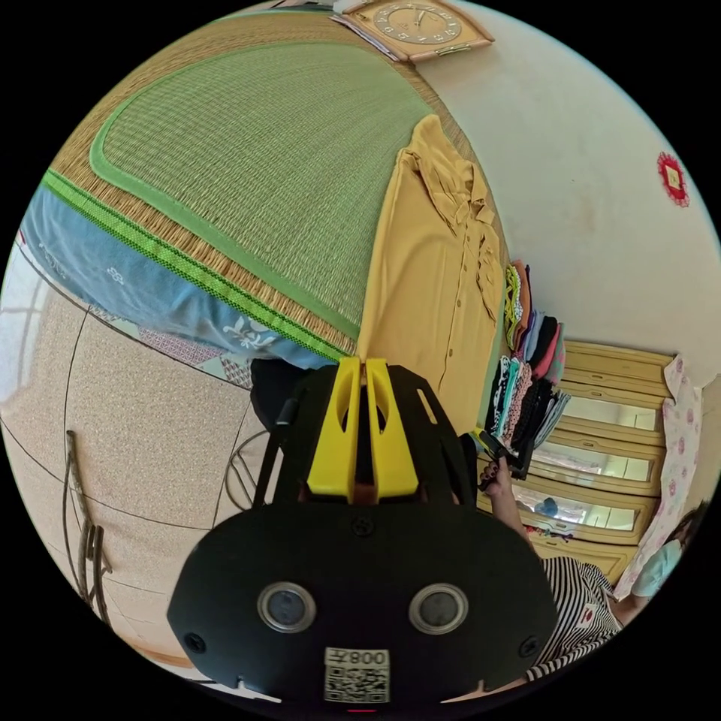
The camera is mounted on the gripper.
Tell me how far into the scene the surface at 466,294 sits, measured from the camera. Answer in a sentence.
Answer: The depth is 53.7 centimetres.
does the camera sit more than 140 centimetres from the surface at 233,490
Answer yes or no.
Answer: no
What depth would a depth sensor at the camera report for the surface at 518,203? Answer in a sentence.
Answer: It's about 72.7 centimetres away.
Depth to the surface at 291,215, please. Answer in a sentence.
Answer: It's about 19.6 centimetres away.
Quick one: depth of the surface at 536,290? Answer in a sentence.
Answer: Its depth is about 121.4 centimetres.
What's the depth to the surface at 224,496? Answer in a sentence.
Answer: Its depth is about 81.5 centimetres.
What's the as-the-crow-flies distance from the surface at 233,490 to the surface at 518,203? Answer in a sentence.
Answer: It comes to 210.9 centimetres.
